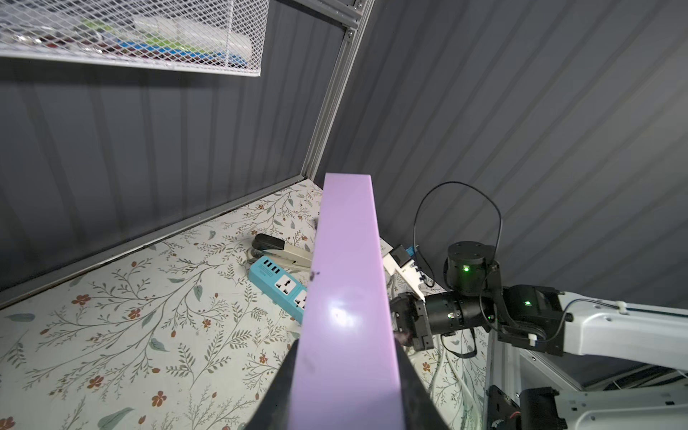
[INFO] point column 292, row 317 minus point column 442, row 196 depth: -18.7 centimeters
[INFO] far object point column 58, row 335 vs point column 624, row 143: point column 624, row 143
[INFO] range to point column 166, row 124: 40.8 centimeters
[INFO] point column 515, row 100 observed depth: 51.9 centimeters
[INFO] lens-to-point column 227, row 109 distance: 48.4 centimeters
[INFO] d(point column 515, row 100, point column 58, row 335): 87.9 centimeters
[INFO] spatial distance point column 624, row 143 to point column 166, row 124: 83.6 centimeters
